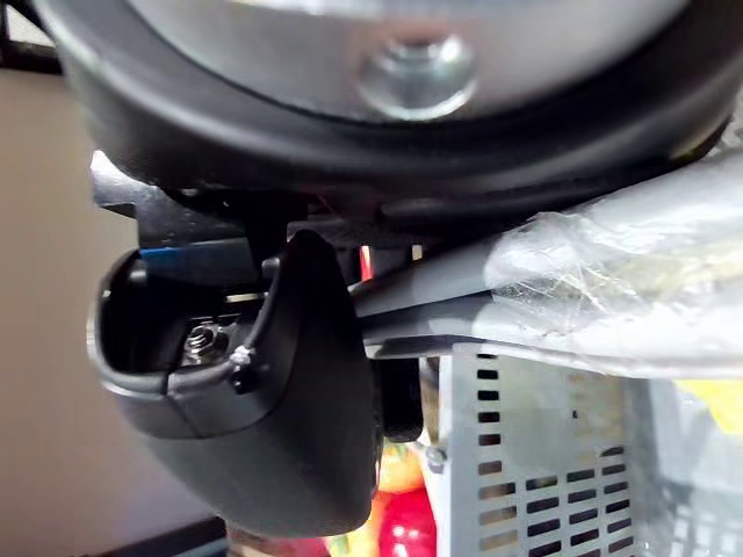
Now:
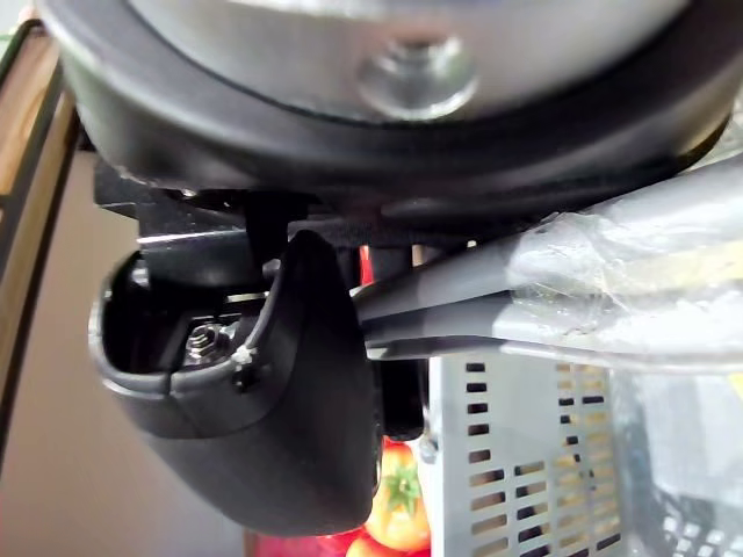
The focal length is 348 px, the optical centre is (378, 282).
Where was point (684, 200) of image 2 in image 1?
moved
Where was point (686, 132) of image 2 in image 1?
on the gripper
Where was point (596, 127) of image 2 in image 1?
on the gripper
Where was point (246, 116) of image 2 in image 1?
moved
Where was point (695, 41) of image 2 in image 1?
on the gripper
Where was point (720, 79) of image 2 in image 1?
on the gripper
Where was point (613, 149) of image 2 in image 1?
on the gripper
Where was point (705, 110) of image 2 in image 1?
on the gripper
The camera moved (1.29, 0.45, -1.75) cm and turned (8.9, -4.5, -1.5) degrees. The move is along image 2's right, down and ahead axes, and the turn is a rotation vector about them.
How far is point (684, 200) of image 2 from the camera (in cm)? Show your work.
Match in image 1: it moved, so can't triangulate
Depth by eye ≈ 5.0 cm
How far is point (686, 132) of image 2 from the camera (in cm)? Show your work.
Match in image 1: it moves with the camera, so can't triangulate
Depth by eye ≈ 5.1 cm
